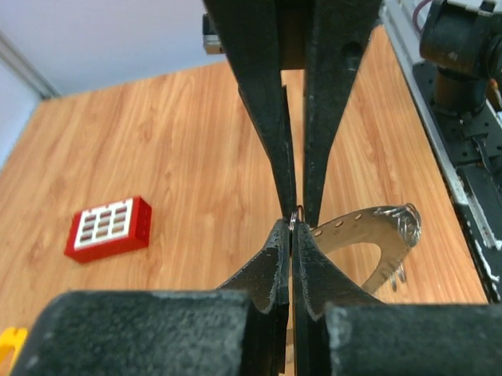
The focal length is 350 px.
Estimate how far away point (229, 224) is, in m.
0.438
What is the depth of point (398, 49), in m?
0.570
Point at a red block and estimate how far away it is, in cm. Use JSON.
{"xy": [111, 226], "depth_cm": 43.1}
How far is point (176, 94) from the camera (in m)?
0.626
